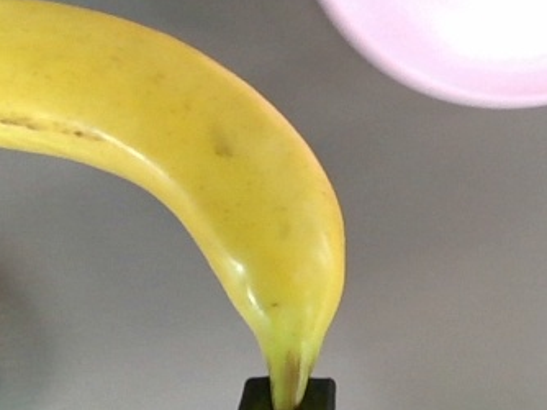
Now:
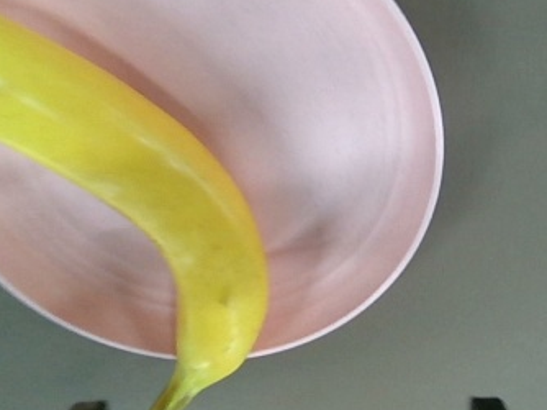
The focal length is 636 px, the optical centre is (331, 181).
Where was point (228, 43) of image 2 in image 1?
out of view
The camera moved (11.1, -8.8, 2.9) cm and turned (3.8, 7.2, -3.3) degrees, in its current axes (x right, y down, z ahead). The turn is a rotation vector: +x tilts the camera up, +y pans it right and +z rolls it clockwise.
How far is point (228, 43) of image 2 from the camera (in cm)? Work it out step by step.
Match in image 1: out of view, so can't triangulate
Depth ≈ 23.8 cm
